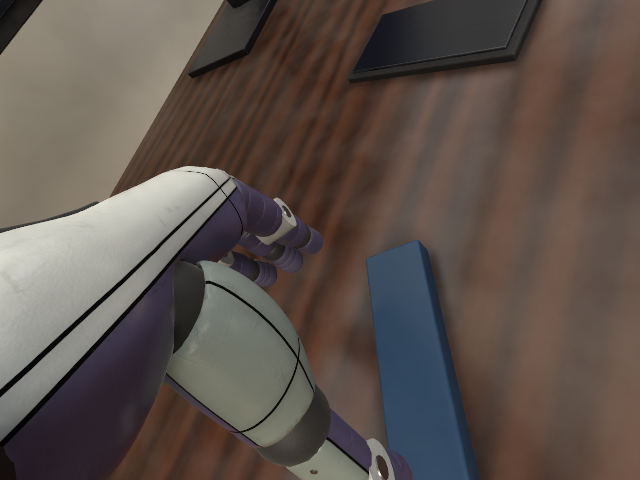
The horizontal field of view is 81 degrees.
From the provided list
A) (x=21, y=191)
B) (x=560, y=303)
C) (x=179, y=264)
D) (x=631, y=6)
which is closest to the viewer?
(x=179, y=264)

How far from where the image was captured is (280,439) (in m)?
0.09

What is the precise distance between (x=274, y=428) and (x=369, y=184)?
0.25 meters

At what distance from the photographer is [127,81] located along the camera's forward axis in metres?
1.34

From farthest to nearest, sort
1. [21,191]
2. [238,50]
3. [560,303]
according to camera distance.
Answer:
[21,191] > [238,50] > [560,303]

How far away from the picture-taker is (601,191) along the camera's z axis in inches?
8.26

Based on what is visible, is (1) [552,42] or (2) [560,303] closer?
(2) [560,303]

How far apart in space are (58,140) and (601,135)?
1418 millimetres

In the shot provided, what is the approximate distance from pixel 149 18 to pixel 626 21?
155.3cm

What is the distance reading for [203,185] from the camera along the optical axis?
108 millimetres

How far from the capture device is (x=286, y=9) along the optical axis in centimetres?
61.0

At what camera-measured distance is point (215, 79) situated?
65.8 centimetres

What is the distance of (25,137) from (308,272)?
49.13 inches

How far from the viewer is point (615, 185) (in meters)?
0.21

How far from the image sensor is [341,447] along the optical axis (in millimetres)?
103

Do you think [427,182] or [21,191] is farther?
[21,191]

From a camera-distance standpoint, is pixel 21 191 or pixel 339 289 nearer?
pixel 339 289

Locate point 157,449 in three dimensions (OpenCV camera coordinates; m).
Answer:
(-0.141, 0.181, 0.326)

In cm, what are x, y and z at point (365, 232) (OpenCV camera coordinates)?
(3.6, -0.6, 29.8)

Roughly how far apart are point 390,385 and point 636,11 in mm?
287

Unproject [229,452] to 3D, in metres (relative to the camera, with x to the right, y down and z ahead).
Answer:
(-0.067, 0.158, 0.280)

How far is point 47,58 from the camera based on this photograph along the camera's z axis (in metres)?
1.16

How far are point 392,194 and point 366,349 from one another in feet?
0.40
